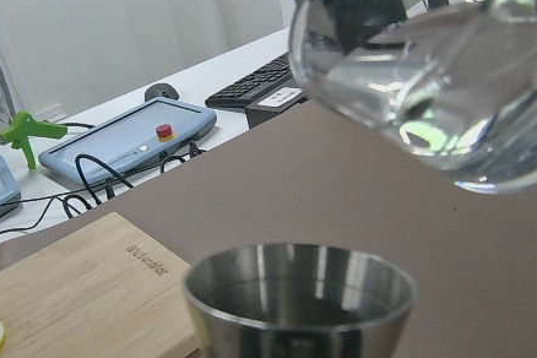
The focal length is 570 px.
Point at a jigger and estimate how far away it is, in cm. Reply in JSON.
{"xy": [280, 294], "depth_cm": 13.8}
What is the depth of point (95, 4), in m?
2.587
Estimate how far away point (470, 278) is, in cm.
45.3
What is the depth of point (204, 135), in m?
1.071
